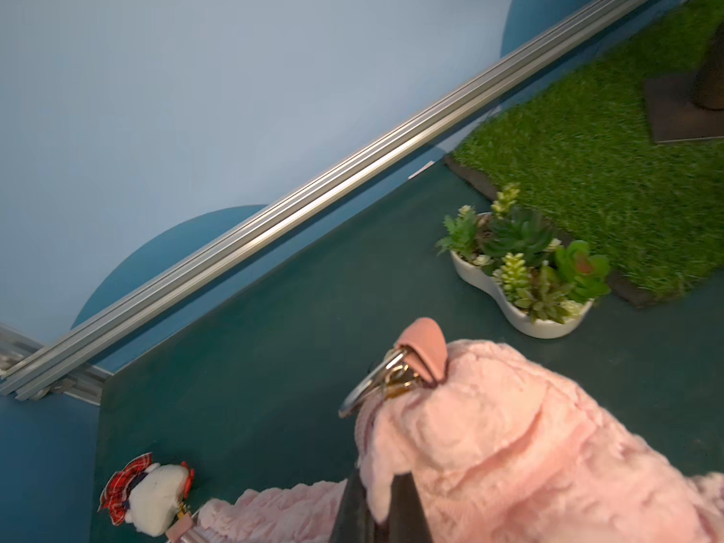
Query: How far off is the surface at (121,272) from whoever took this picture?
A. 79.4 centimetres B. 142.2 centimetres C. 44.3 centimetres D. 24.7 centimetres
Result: C
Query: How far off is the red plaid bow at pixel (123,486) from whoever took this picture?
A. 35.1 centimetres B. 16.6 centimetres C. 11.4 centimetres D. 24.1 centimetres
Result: A
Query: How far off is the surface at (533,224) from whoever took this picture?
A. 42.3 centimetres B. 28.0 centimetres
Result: B
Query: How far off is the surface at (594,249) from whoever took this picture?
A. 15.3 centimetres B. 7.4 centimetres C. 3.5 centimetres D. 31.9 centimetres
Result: D
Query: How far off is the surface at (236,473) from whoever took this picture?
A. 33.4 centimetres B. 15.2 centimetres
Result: A
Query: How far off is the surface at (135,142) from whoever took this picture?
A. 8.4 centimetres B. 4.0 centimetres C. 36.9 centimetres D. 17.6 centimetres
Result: C
